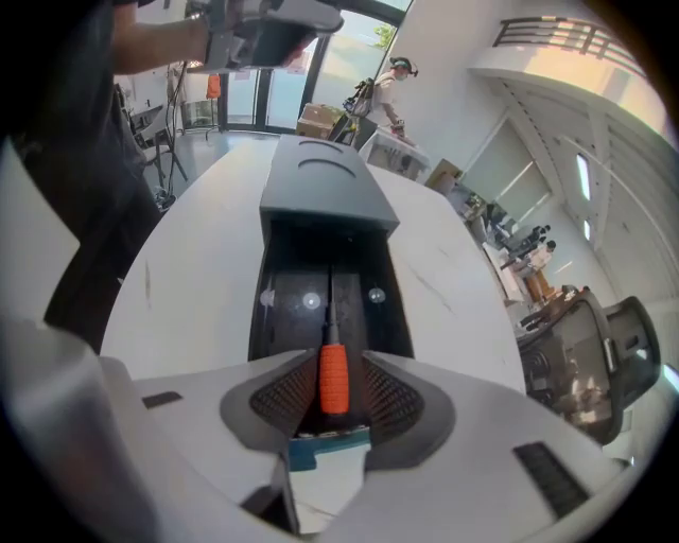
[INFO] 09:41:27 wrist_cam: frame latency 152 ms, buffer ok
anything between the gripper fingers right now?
Yes, the orange handle of a thin, dark-shafted tool is between the fingers.

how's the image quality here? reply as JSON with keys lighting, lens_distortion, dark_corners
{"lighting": "bright", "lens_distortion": "strong fisheye", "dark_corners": true}

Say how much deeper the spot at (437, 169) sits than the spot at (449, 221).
2265 mm

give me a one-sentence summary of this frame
A fisheye wrist view shows gripper jaws around an orange-handled tool over an open dark box on a white table, with people and equipment in a bright room behind.

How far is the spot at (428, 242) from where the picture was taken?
318 mm

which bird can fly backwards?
Hummingbirds can fly backwards.

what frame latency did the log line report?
152 ms

